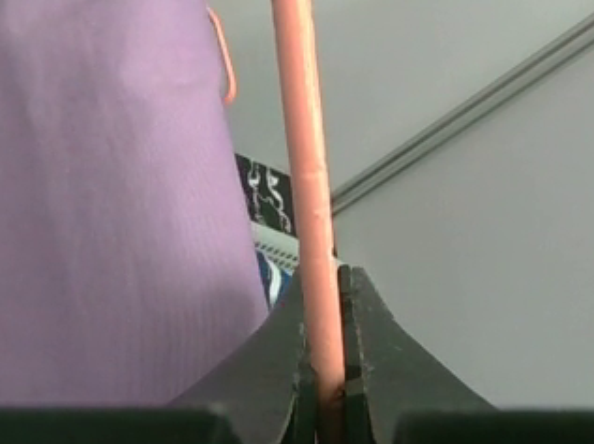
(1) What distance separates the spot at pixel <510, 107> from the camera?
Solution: Roughly 1.029 m.
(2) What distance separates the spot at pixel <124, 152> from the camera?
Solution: Roughly 0.163 m.
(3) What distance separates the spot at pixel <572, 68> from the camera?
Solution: Roughly 0.975 m.
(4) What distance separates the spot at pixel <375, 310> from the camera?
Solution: Roughly 0.117 m.
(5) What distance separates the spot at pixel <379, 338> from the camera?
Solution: Roughly 0.103 m.
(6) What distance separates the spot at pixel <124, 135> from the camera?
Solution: Roughly 0.164 m.
